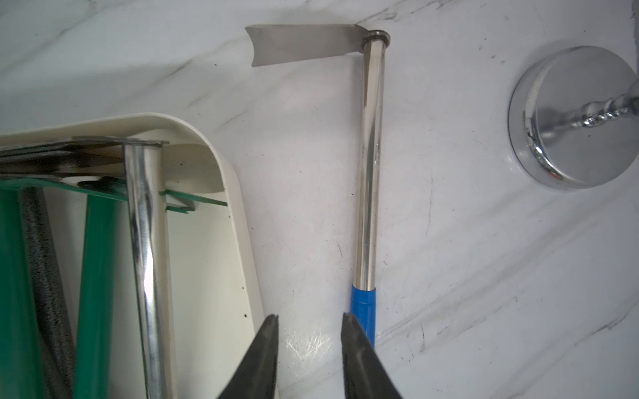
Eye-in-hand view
**Question:** First claim: the blue handle is closer to the camera than the chrome shaft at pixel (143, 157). Second claim: the chrome shaft is closer to the camera than the blue handle. Which should be accepted, the first claim or the second claim?
a) the first claim b) the second claim
**Answer:** b

**Question:** Suppose a person claims the chrome shaft is closer to the lens than the blue handle. Is that person right or wrong?
a) right b) wrong
**Answer:** a

**Question:** In the image, which direction should the chrome shaft be nudged to increase its distance from the blue handle, right or left?
a) right b) left
**Answer:** b

**Question:** To pan the camera from the chrome shaft toward the blue handle, which way should it turn, right or left?
a) left b) right
**Answer:** b

